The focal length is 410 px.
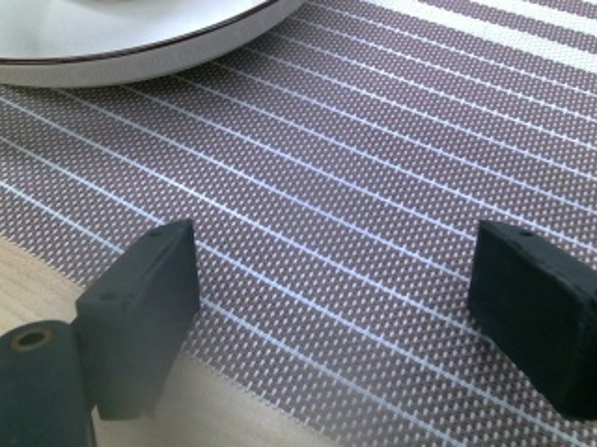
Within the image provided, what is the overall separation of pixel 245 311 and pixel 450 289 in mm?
54

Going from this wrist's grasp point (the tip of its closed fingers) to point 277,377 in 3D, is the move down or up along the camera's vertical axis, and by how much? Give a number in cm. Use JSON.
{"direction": "down", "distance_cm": 3.1}

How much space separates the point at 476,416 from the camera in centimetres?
9.2

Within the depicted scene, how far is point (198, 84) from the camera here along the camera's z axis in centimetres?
14.6

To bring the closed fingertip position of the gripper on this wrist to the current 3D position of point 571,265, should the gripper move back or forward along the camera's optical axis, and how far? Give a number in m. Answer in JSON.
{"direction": "back", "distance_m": 0.042}

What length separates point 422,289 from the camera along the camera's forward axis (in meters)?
0.11

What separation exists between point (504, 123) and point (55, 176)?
0.15 metres

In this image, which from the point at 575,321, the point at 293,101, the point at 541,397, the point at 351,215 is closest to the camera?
the point at 575,321

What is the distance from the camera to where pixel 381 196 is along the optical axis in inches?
4.78

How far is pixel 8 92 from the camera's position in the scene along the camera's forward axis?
145 millimetres

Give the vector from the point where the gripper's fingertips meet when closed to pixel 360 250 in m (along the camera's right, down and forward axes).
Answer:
(0.008, 0.001, 0.000)

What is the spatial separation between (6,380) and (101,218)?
0.07 m

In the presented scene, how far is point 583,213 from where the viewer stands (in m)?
0.12

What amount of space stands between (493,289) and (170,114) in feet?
0.37

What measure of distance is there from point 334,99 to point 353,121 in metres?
0.01

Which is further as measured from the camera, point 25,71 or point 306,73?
point 306,73

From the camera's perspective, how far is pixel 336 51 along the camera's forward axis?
154 millimetres

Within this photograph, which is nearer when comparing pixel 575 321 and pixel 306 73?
pixel 575 321

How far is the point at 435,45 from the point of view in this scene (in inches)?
6.13

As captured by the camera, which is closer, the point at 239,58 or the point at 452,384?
the point at 452,384

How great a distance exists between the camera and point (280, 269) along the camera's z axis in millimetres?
110

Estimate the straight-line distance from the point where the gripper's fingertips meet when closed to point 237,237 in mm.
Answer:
26

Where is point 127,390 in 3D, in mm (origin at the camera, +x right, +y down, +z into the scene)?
(-27, 27, 64)

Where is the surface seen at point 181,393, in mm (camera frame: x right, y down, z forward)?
(-27, 40, 95)

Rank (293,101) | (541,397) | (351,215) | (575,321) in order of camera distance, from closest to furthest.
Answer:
(575,321)
(541,397)
(351,215)
(293,101)

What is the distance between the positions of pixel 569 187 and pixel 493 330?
6.2 centimetres

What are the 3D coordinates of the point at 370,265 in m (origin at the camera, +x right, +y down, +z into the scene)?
(0.020, 0.011, 0.111)
